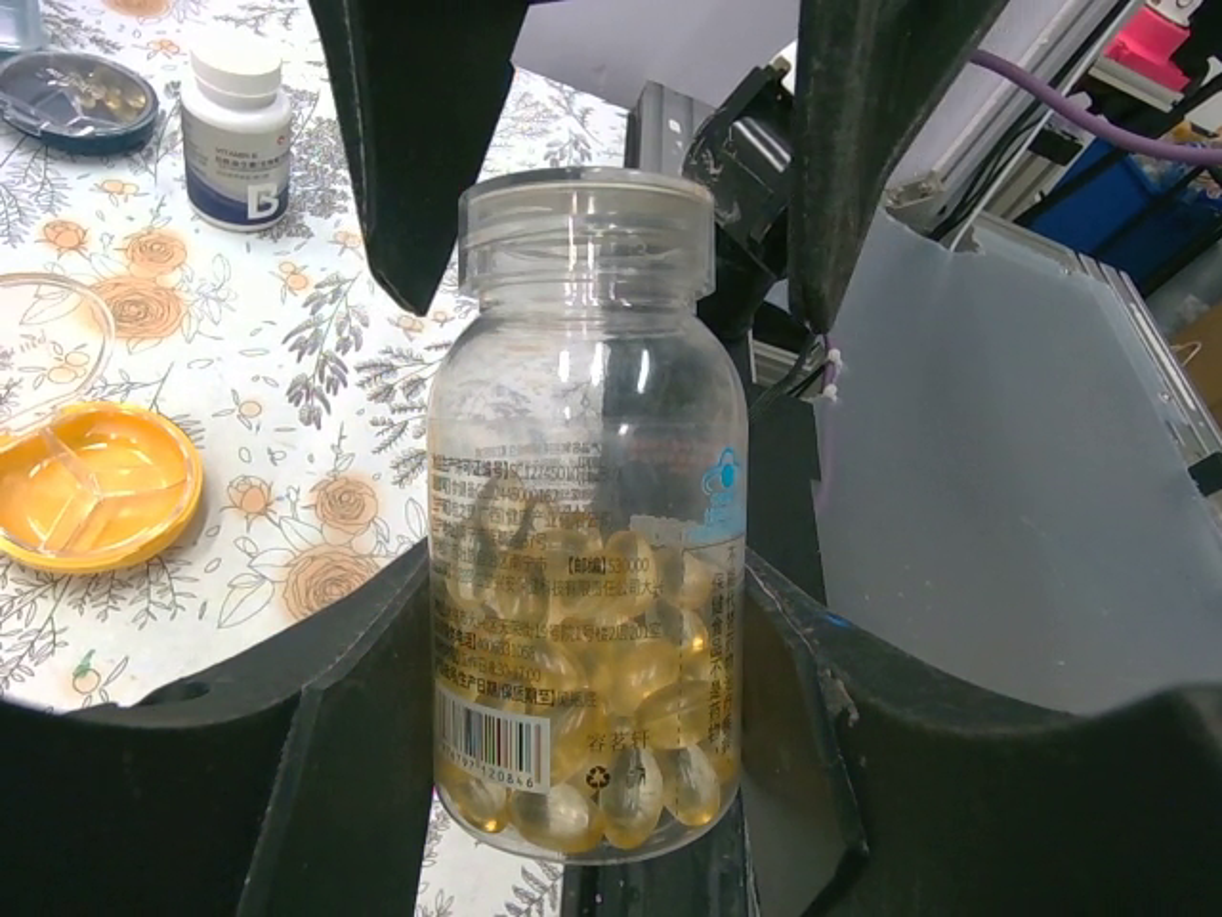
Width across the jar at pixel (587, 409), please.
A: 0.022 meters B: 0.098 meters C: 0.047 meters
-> C
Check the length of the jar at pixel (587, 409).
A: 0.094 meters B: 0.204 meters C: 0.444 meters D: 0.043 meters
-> A
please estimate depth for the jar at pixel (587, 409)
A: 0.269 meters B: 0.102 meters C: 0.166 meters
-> B
